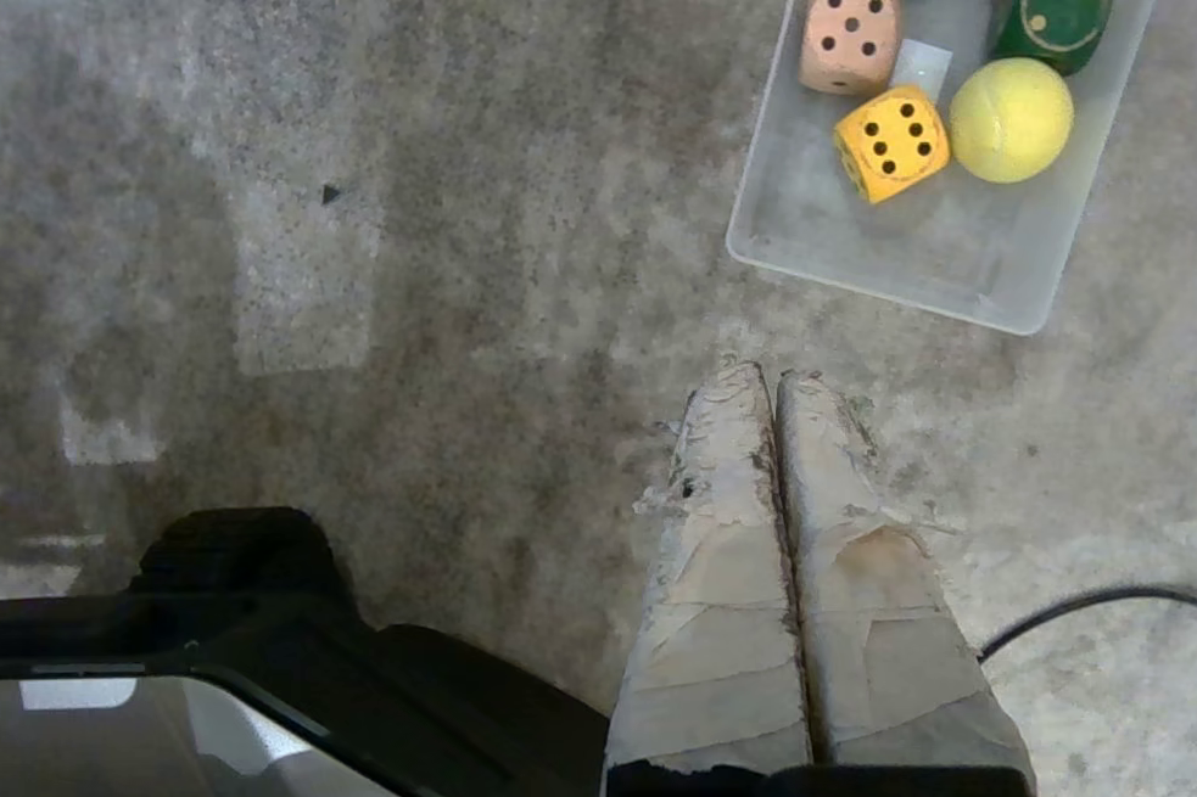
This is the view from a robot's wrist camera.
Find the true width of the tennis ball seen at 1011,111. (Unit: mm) Roughly 64 millimeters.
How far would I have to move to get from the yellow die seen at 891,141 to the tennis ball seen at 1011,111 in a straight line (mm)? Roughly 63 millimeters.
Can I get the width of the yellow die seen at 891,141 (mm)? Roughly 57 millimeters.
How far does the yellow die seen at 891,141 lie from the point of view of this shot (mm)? Roughly 428 millimeters.
